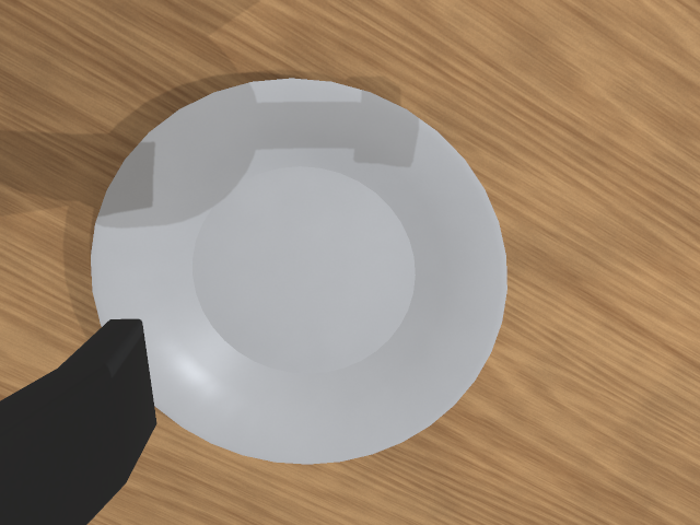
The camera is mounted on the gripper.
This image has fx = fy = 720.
Along the camera's viewing axis, the plate at (302, 269) is 12.5 inches out.
The plate at (302, 269) and point (82, 55) are 4.9 inches apart.
The camera is separated from point (45, 241) by 12.6 inches.
The distance between the camera and point (231, 190) comes out to 12.0 inches.
Measured from the camera, point (646, 327) is 12.9 inches away.
Taking depth into account, point (231, 190) and point (675, 380) are 8.8 inches apart.
